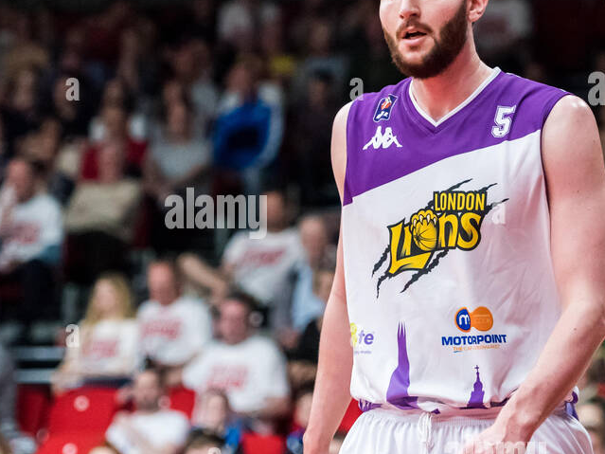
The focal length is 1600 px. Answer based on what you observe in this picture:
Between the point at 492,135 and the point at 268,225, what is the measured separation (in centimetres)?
502

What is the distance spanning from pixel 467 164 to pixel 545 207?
0.54ft

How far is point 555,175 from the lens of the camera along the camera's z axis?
115 inches

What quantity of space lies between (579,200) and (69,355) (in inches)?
202

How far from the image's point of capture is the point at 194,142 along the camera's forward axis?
902 cm

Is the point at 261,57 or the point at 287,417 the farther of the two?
the point at 261,57

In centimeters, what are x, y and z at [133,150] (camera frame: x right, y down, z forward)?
(-95, -43, 903)

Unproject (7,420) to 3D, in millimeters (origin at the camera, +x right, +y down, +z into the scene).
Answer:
(-1381, 904, 7413)

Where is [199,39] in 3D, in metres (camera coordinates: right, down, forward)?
(-0.67, -1.22, 10.41)

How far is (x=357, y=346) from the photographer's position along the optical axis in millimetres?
3071

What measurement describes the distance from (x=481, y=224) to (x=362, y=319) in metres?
0.30

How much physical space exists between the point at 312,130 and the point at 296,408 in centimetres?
259

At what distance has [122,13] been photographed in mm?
11275

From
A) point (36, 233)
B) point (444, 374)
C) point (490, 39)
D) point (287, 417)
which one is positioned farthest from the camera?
point (490, 39)

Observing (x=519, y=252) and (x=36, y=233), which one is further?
(x=36, y=233)

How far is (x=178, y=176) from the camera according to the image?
891 centimetres

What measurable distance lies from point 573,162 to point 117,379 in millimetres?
4880

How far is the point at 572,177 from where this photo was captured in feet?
9.54

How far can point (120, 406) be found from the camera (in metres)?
7.29

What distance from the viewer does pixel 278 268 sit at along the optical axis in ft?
25.4

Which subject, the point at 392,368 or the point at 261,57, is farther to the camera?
the point at 261,57

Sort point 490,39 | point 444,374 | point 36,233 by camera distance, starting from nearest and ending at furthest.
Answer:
point 444,374
point 36,233
point 490,39

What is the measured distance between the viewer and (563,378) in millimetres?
2764
